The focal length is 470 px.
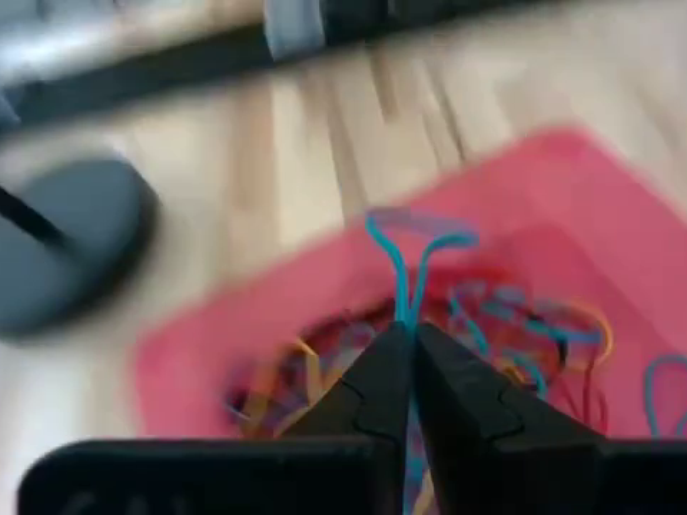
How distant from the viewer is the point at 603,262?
272 mm

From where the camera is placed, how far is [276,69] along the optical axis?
1.488 ft

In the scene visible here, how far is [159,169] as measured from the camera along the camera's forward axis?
0.420 metres

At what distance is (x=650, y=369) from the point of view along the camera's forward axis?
0.233m

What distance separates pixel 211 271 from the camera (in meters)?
0.342

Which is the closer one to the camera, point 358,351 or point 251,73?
point 358,351

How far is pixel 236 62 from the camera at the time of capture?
17.57 inches

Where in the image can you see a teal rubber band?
(407, 265)

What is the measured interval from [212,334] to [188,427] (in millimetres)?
59

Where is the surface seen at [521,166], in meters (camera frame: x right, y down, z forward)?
(0.128, -0.065, 0.327)

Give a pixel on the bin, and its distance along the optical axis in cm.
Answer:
(610,215), 28.9 cm

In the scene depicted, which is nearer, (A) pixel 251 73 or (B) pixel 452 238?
(B) pixel 452 238

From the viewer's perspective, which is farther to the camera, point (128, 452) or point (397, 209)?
point (397, 209)

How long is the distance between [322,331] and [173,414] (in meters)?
0.102

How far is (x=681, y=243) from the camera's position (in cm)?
26.7

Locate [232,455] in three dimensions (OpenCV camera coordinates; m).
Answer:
(-0.008, 0.015, 0.035)

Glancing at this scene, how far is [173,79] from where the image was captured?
0.455 m

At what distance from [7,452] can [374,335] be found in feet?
0.797

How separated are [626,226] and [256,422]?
9.98 inches
